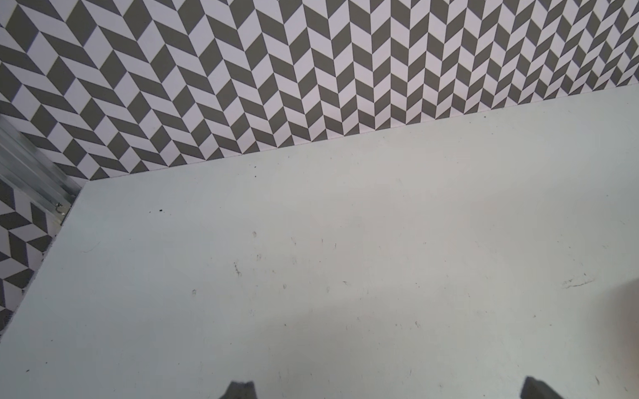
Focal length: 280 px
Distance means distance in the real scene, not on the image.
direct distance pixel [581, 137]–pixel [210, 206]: 19.9 inches
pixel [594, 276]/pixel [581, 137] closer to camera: pixel [594, 276]
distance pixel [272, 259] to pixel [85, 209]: 10.3 inches
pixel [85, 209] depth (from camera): 16.1 inches
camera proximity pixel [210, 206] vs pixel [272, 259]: pixel [272, 259]
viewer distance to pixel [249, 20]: 13.8 inches
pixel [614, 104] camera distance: 15.0 inches
